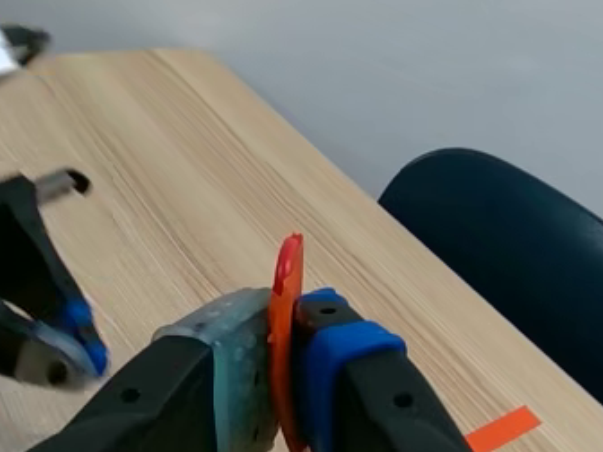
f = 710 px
**Question:** What's the range from the camera to the surface at (54, 203)?
**Answer:** approximately 0.639 m

**Question:** Find the real distance, not the image one, between the surface at (207, 262) and the surface at (533, 330).
**Answer:** approximately 0.301 m

**Question:** which of the surface at (533, 330) and the surface at (474, 135) does the camera see from farther away
**Answer:** the surface at (474, 135)

**Question:** Let me know the depth of the surface at (207, 262).
**Answer:** approximately 0.609 m

